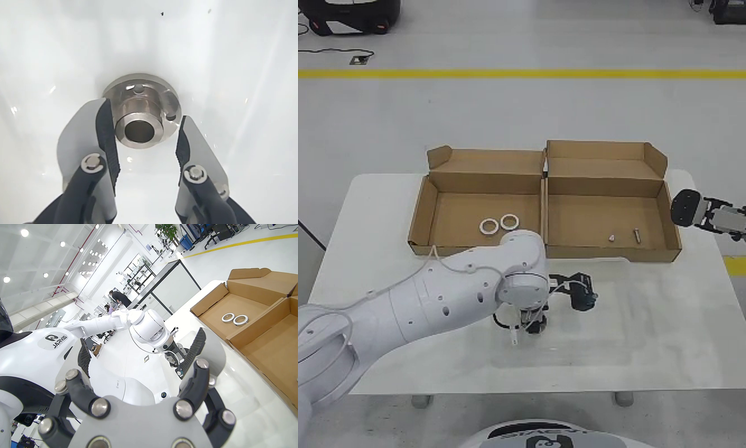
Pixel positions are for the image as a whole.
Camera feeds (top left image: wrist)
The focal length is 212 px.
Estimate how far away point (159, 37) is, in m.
0.12
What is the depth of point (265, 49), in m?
0.12
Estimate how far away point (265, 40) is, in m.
0.12
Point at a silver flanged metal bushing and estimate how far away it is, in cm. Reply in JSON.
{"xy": [139, 111], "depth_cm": 12.3}
